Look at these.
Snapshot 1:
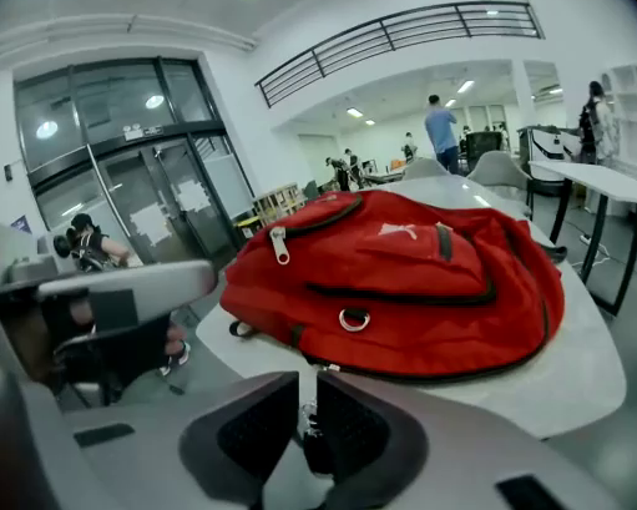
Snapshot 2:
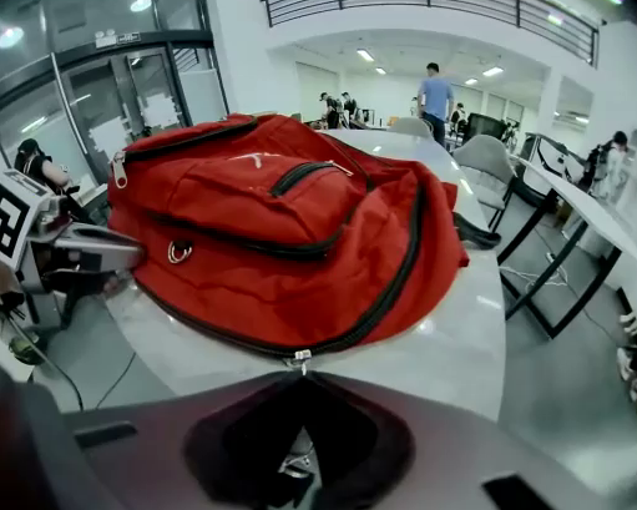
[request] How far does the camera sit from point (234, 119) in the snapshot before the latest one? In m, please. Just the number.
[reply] 3.12
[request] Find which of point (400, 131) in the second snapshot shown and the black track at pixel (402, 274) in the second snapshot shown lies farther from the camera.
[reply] point (400, 131) in the second snapshot shown
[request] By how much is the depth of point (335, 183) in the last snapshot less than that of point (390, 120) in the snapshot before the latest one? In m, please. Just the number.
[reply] 4.36
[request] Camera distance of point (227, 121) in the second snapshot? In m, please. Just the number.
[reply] 0.23
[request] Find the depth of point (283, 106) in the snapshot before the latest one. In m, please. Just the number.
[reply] 3.71
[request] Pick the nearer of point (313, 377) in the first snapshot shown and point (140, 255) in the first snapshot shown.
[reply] point (313, 377) in the first snapshot shown
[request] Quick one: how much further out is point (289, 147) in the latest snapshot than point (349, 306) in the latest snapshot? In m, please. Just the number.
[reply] 0.14
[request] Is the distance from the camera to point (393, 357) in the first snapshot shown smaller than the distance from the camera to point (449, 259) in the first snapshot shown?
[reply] yes
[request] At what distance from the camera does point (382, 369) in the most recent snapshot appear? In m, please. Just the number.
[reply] 0.10
